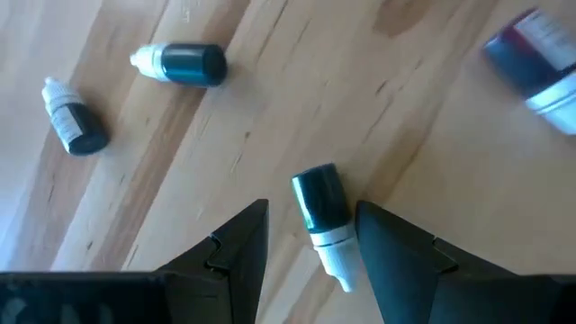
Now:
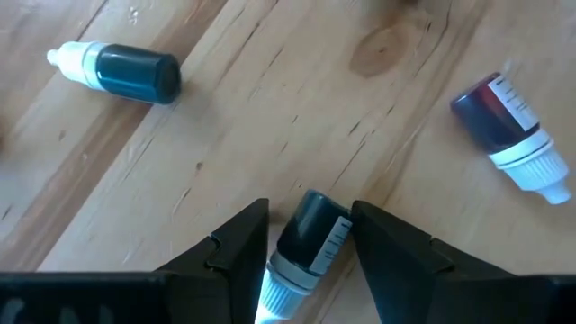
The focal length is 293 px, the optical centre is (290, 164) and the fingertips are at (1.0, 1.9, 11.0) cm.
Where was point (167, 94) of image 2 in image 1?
[215, 78]
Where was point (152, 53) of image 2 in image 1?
[199, 45]
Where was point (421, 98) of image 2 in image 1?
[452, 47]
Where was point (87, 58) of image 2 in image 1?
[155, 58]
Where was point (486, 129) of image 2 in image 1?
[520, 72]
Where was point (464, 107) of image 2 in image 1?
[496, 51]
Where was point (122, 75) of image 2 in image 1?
[180, 67]
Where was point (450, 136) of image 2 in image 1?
[484, 84]
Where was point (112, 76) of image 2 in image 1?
[173, 69]
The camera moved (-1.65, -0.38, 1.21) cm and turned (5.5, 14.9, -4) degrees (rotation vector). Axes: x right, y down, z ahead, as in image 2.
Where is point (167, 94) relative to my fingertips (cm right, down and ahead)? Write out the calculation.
Same point in image 1: (215, 78)
Lens distortion: small
Without the rotation = (215, 78) rotated by (-5.5, -14.9, 4) degrees = (135, 92)
Parallax in x = 135 - 167 = -32 px
Pixels from centre = 135 - 290 = -155 px
Depth = (focal length * move right - pixels from centre * move ahead) / parallax = (293 * (-1.65) - (-155) * 1.21) / (-32) = (-483.45 - (-187.55)) / (-32) = -295.9 / (-32) = 9.2 cm
Right of the camera = (x - centre x) * depth / focal length = (167 - 290) * 9.2 / 293 = -3.9 cm
Down from the camera = (y - centre y) * depth / focal length = (94 - 164) * 9.2 / 293 = -2.2 cm
From the fingertips = (right, down, depth) - fingertips = (-3.9, -2.2, 9.2) - (1.0, 1.9, 11.0) = (-4.9, -4.1, -1.8) cm
Between the fingers? no
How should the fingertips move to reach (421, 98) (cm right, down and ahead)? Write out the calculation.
Same point in image 1: (452, 47)
Lens distortion: small
Without the rotation = (452, 47) rotated by (-5.5, -14.9, 4) degrees = (366, 96)
Parallax in x = 366 - 421 = -55 px
Pixels from centre = 366 - 290 = 76 px
Depth = (focal length * move right - pixels from centre * move ahead) / parallax = (293 * (-1.65) - 76 * 1.21) / (-55) = (-483.45 - 91.96) / (-55) = -575.41 / (-55) = 10.5 cm
Right of the camera = (x - centre x) * depth / focal length = (421 - 290) * 10.5 / 293 = 4.7 cm
Down from the camera = (y - centre y) * depth / focal length = (98 - 164) * 10.5 / 293 = -2.4 cm
From the fingertips = (right, down, depth) - fingertips = (4.7, -2.4, 10.5) - (1.0, 1.9, 11.0) = (3.7, -4.3, -0.5) cm
Between the fingers? no
